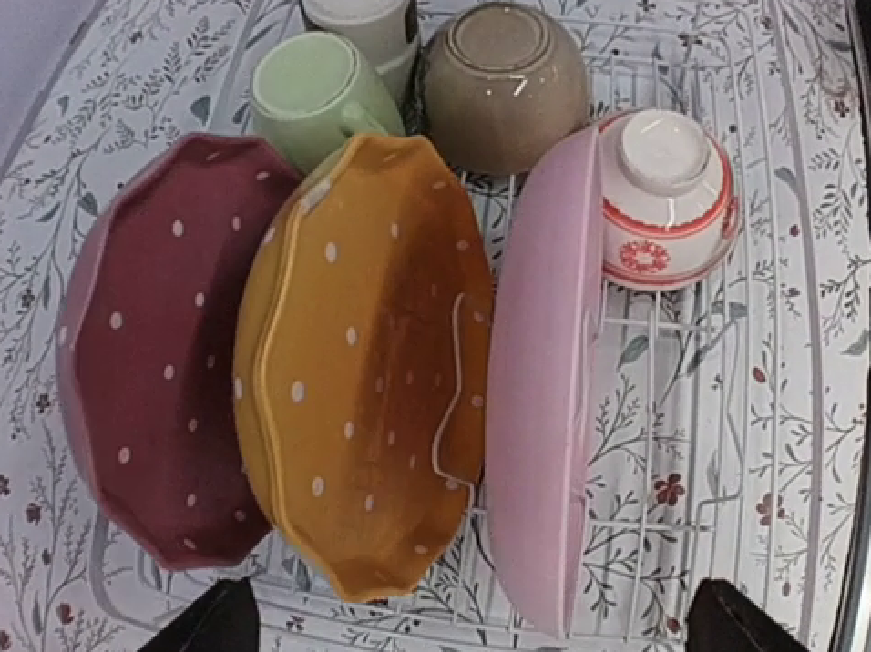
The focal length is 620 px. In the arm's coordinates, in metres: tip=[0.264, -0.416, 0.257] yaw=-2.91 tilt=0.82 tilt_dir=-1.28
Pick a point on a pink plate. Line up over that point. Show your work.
Pink plate: pixel (161, 270)
Spot straight below the gripper: (490, 578)
Offset right in the picture ≈ -0.128 m
Offset up in the picture ≈ 0.107 m
Picture right, in the arm's axes = (cos(yaw), sin(yaw)) = (cos(-2.91), sin(-2.91)) = (-0.973, -0.230)
Picture up, in the arm's axes = (-sin(yaw), cos(yaw)) = (0.230, -0.973)
Move = offset right × picture right + offset up × picture up = -0.128 × (-0.973, -0.230) + 0.107 × (0.230, -0.973) = (0.149, -0.075) m
Goal = tip + move = (0.264, -0.416) + (0.149, -0.075) = (0.413, -0.491) m
Length of the move = √(0.149² + (-0.075)²) = 0.167 m
Lined up to begin with (within 0.02 m)? 0.167 ≥ 0.02, so no
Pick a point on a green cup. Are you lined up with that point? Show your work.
Green cup: pixel (319, 93)
Spot straight below the gripper: (490, 578)
Offset right in the picture ≈ -0.078 m
Offset up in the picture ≈ 0.205 m
Picture right, in the arm's axes = (cos(yaw), sin(yaw)) = (cos(-2.91), sin(-2.91)) = (-0.973, -0.230)
Picture up, in the arm's axes = (-sin(yaw), cos(yaw)) = (0.230, -0.973)
Move = offset right × picture right + offset up × picture up = -0.078 × (-0.973, -0.230) + 0.205 × (0.230, -0.973) = (0.123, -0.182) m
Goal = tip + move = (0.264, -0.416) + (0.123, -0.182) = (0.387, -0.598) m
Length of the move = √(0.123² + (-0.182)²) = 0.220 m
Lined up (within 0.02 m)? 0.220 ≥ 0.02, so no
